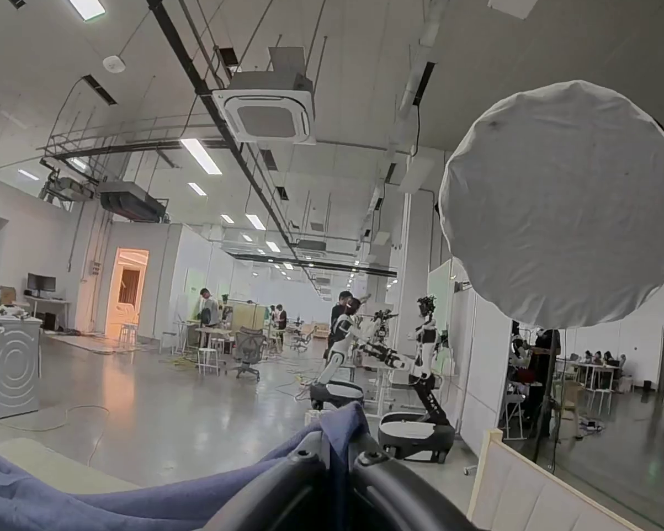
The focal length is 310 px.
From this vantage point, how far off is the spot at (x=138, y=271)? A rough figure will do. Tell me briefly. 6.9 m.
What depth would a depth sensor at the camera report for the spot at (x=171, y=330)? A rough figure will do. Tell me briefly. Maybe 6.5 m.
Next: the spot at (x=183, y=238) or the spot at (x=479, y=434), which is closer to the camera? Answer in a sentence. The spot at (x=479, y=434) is nearer the lens.
